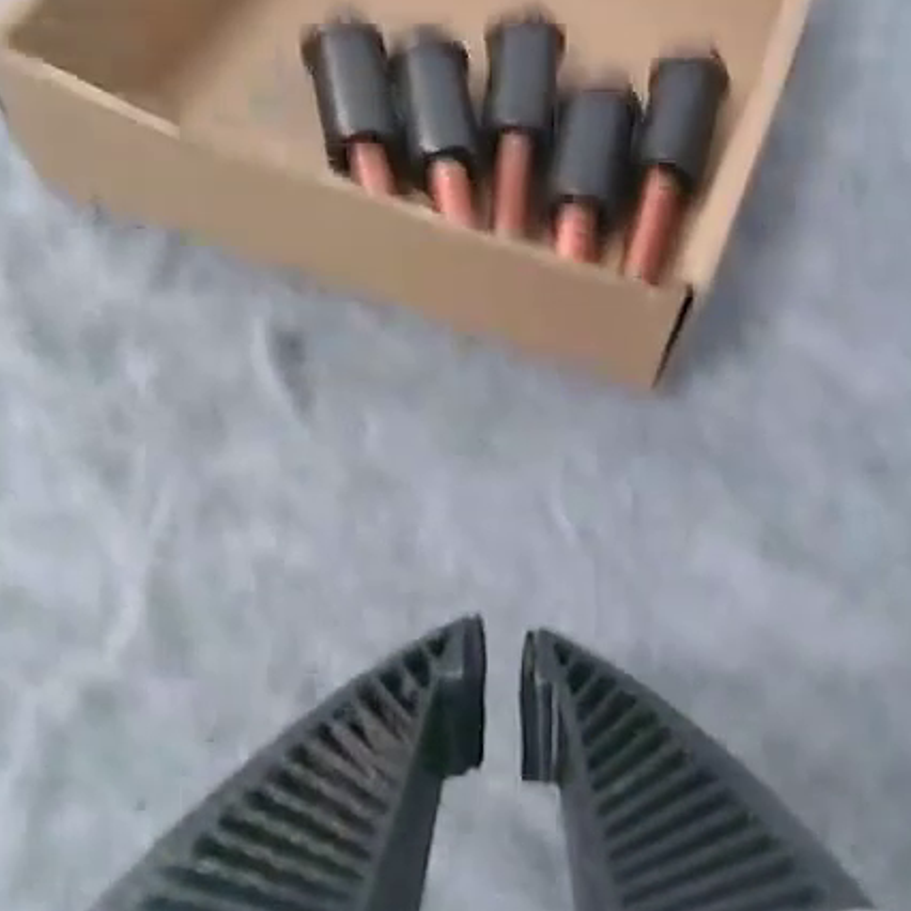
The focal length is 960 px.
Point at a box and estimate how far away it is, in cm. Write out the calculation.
Pixel: (341, 255)
Opposite edges: (37, 172), (755, 172)
Span in the image = 755 - 37 = 718 px
Physical span ≈ 15.9 cm
Distance = focal length × physical span / span in the image = 960 × 15.9 / 718 = 21.3 cm
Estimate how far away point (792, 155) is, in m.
0.25
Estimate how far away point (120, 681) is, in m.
0.17
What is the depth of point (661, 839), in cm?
9.0
